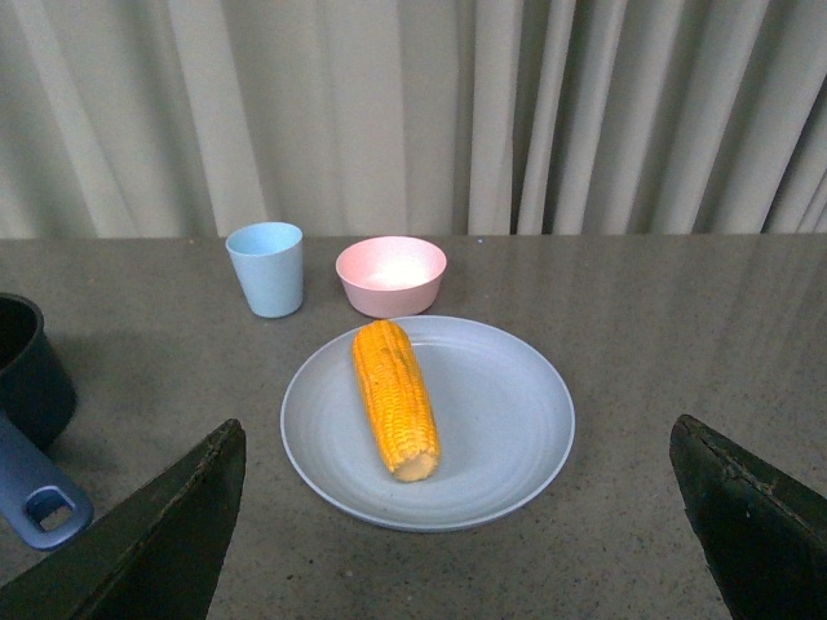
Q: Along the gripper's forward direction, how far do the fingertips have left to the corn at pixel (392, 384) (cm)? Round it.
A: Roughly 23 centimeters.
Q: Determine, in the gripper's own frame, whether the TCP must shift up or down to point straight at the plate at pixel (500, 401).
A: Shift down.
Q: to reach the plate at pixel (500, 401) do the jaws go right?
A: yes
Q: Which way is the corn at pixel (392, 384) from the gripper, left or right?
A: The corn at pixel (392, 384)? left.
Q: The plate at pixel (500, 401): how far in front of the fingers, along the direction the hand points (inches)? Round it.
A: 10 inches from the fingertips.
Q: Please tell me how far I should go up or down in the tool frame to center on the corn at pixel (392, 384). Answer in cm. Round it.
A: It's 16 centimeters down in the gripper's frame.
